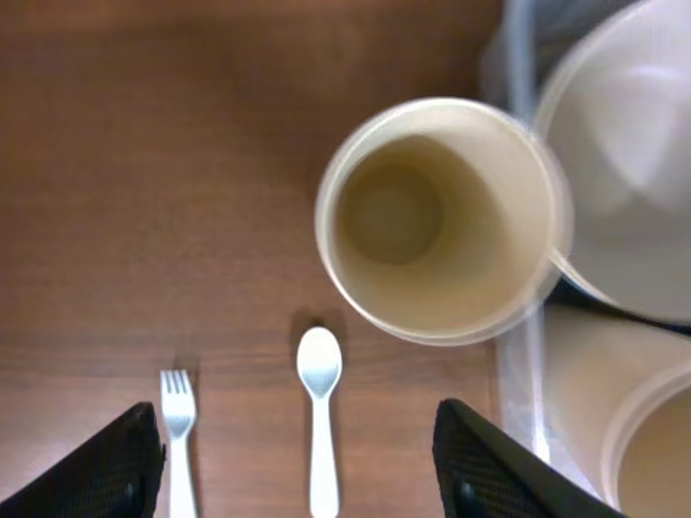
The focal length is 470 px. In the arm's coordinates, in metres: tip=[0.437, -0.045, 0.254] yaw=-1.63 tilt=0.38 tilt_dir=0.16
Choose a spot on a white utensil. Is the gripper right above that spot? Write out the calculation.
White utensil: pixel (318, 350)
Where the gripper would land: (330, 277)
Offset right in the image: about -0.008 m
Offset up in the image: about -0.055 m
Image right, in the arm's axes = (cos(yaw), sin(yaw)) = (cos(-1.63), sin(-1.63)) = (-0.059, -0.998)
Image up, in the arm's axes = (-sin(yaw), cos(yaw)) = (0.998, -0.059)
Move = offset right * image right + offset up * image up = -0.008 * (-0.059, -0.998) + (-0.055) * (0.998, -0.059) = (-0.054, 0.011) m
New position = tip + move = (0.437, -0.045) + (-0.054, 0.011) = (0.383, -0.034) m
Length of the move = sqrt((-0.054)^2 + 0.011^2) = 0.055 m
Lined up (within 0.02 m)? 0.055 >= 0.02, so no
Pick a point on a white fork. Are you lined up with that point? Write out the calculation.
White fork: pixel (177, 400)
Where the gripper would land: (330, 277)
Offset right in the image: about -0.118 m
Offset up in the image: about -0.100 m
Image right, in the arm's axes = (cos(yaw), sin(yaw)) = (cos(-1.63), sin(-1.63)) = (-0.059, -0.998)
Image up, in the arm's axes = (-sin(yaw), cos(yaw)) = (0.998, -0.059)
Move = offset right * image right + offset up * image up = -0.118 * (-0.059, -0.998) + (-0.100) * (0.998, -0.059) = (-0.093, 0.124) m
New position = tip + move = (0.437, -0.045) + (-0.093, 0.124) = (0.344, 0.079) m
Length of the move = sqrt((-0.093)^2 + 0.124^2) = 0.155 m
Lined up (within 0.02 m)? 0.155 >= 0.02, so no
